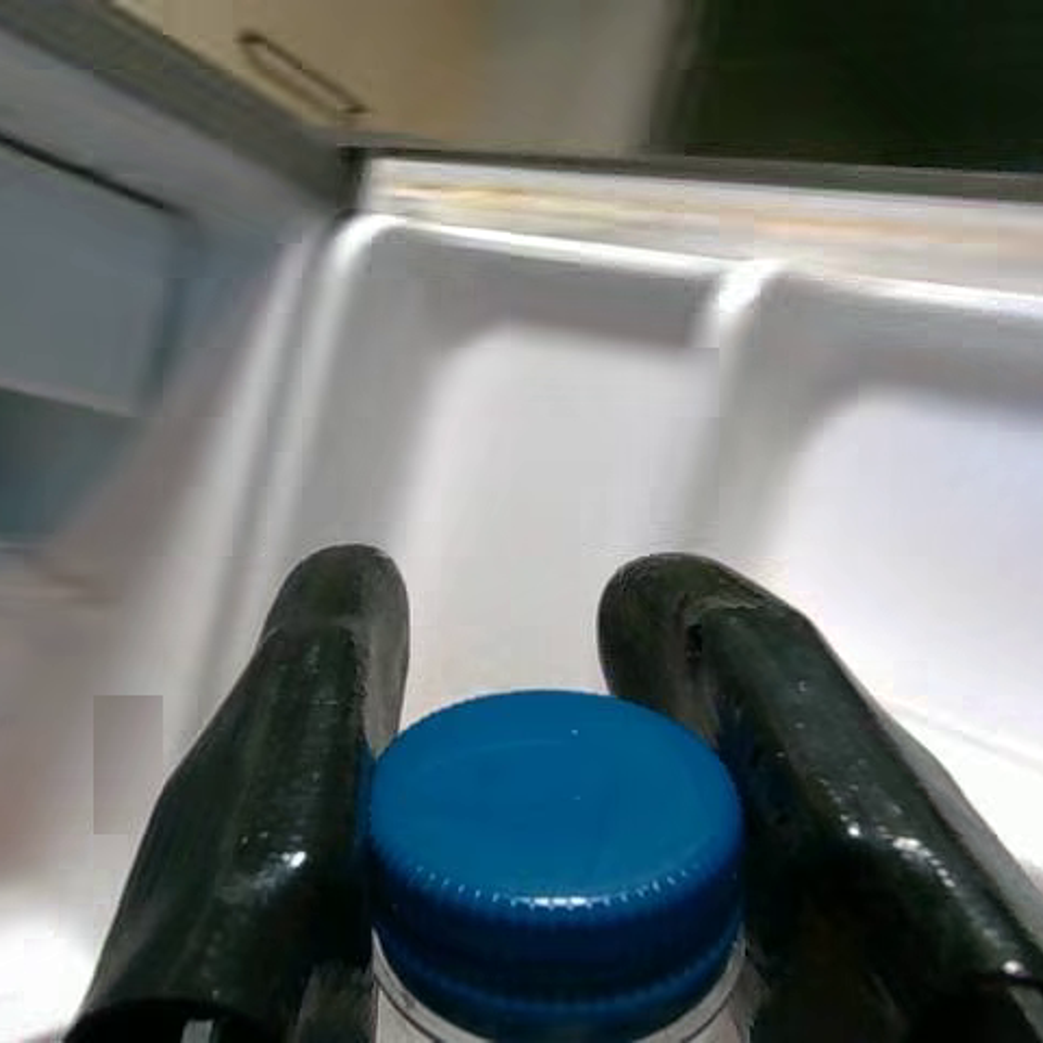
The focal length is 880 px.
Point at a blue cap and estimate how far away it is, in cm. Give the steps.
Location: (555, 831)
Opposite edges: (370, 864), (737, 864)
Size in the image = 737 - 370 = 367 px
Real size ~ 2.5 cm
Depth = focal length * real size / size in the image = 880 * 2.5 / 367 = 6.0 cm
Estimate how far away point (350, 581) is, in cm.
8.3
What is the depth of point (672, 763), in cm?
6.7
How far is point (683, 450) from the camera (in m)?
0.268
